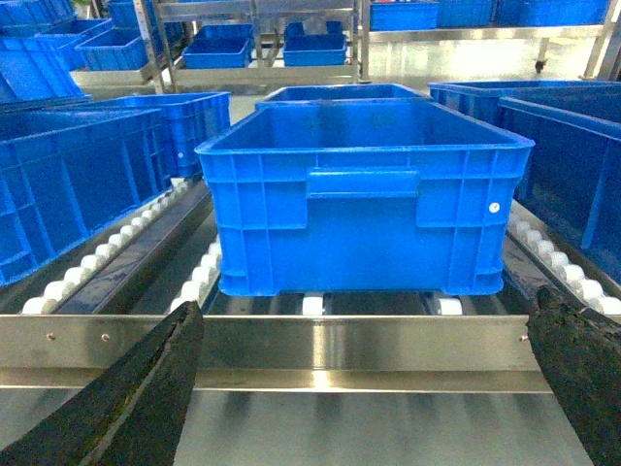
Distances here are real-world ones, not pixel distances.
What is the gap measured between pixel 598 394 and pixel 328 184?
29.5 cm

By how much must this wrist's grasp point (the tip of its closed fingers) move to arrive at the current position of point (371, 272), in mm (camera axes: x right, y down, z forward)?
(47, 11, 313)

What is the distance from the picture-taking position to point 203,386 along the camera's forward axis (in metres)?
0.407

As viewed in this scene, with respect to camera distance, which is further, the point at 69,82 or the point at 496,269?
the point at 69,82

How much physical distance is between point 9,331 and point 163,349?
0.413 m

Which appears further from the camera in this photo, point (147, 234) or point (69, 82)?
point (69, 82)

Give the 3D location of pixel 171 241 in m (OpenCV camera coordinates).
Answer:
(-0.212, 0.001, 0.559)

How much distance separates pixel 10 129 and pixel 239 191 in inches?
26.98

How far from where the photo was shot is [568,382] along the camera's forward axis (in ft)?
0.259

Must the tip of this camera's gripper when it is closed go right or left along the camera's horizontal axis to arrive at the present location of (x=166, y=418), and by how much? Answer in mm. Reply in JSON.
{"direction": "left", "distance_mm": 41}

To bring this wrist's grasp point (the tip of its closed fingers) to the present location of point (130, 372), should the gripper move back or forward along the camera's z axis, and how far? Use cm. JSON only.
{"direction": "back", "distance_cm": 2.7}

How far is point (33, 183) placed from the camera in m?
0.476

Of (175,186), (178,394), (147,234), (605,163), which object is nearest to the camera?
(178,394)

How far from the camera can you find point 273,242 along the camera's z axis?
39.8 centimetres

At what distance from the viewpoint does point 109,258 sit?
0.553 meters

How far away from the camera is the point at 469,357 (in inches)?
14.94

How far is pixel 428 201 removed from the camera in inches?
14.70

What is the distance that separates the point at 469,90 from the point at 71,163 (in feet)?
2.488

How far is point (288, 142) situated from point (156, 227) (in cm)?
31.2

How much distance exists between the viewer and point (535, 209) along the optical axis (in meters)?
0.650

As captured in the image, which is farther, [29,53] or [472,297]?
[29,53]

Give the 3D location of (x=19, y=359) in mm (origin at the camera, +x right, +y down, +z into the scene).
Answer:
(-310, 124, 401)

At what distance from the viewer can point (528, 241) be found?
1.885 feet

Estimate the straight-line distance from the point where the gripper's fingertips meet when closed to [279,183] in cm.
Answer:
28.1

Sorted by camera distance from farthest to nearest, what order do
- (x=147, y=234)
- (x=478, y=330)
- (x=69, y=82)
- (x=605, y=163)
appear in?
(x=69, y=82), (x=147, y=234), (x=605, y=163), (x=478, y=330)

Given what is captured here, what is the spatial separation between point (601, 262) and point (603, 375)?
50.2 cm

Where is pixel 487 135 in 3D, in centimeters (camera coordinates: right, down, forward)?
(19.0, -11.9, 43.5)
